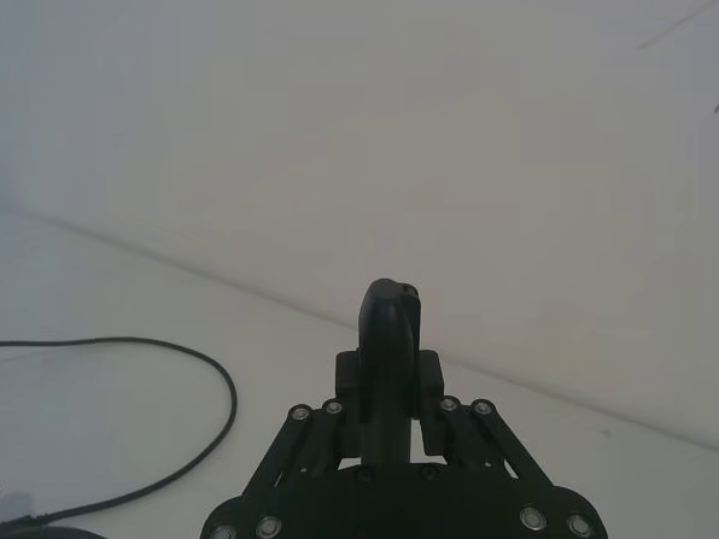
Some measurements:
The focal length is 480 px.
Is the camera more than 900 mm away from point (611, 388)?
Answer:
no
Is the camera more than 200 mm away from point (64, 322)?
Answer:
yes
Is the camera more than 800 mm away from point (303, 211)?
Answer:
no
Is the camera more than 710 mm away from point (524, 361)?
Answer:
no
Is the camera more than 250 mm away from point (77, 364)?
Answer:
yes
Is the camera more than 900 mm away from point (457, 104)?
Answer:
no
